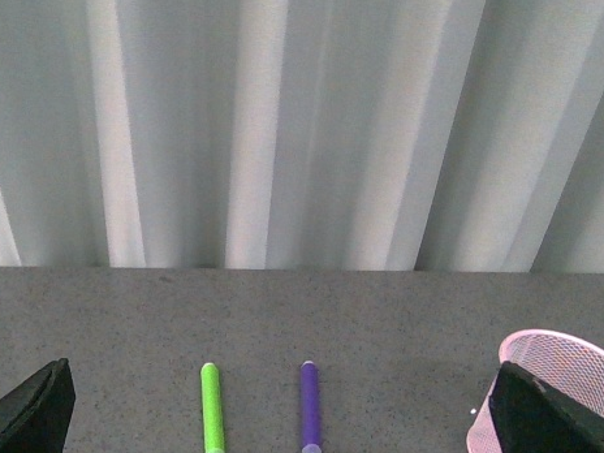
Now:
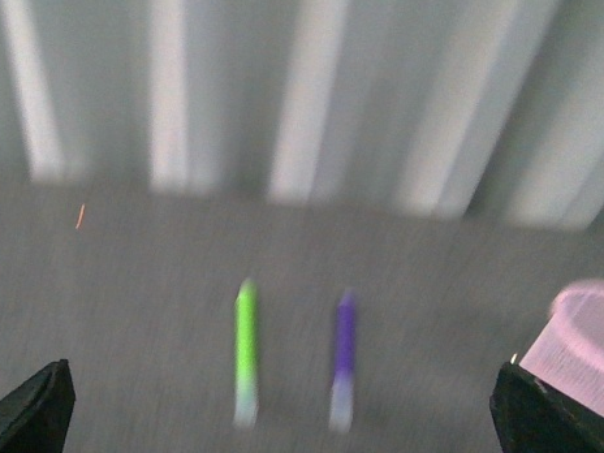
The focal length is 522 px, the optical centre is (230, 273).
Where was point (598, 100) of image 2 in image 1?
[516, 159]
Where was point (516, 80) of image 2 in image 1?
[442, 145]
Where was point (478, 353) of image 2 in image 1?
[440, 404]
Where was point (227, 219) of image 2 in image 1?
[186, 294]
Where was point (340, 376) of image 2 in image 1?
[309, 441]
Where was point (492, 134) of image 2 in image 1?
[428, 195]
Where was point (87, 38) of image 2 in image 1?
[40, 132]
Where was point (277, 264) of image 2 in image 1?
[239, 334]
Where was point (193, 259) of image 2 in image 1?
[155, 336]
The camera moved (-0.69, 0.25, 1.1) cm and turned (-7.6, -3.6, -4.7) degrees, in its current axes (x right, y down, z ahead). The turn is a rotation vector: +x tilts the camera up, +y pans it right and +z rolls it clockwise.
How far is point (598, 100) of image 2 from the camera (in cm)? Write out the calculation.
Match in image 1: (516, 159)
Lens distortion: small
Corrected for the turn = (516, 159) rotated by (7.6, 3.6, 4.7) degrees = (584, 105)
Disparity in x = 584 − 598 = -14 px
Pixels from centre = 584 − 230 = 354 px
Depth = (focal length × move right − pixels from centre × move ahead) / disparity = (522 × (-0.69) − 354 × 1.1) / (-14) = (-360.18 − 389.4) / (-14) = -749.58 / (-14) = 53.5 cm
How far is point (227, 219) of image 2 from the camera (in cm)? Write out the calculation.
Match in image 1: (186, 294)
Lens distortion: small
Corrected for the turn = (186, 294) rotated by (7.6, 3.6, 4.7) degrees = (220, 222)
Disparity in x = 220 − 227 = -7 px, too small to triangulate
Depth ≈ 59.2 cm
